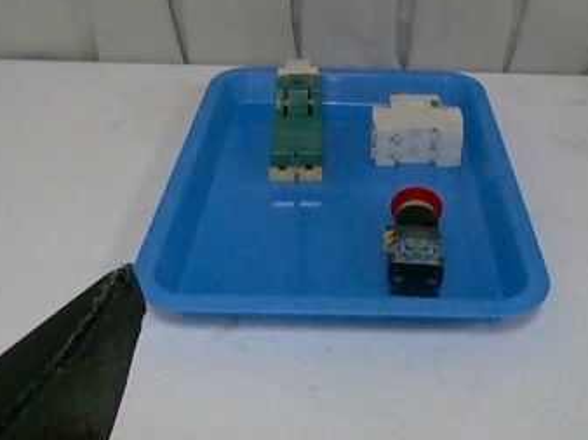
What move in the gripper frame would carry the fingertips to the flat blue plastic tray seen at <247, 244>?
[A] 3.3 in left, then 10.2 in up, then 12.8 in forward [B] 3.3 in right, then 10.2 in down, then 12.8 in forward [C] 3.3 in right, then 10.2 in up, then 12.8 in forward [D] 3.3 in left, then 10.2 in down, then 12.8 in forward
[D] 3.3 in left, then 10.2 in down, then 12.8 in forward
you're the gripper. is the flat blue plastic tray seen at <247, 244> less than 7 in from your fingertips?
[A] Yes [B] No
[B] No
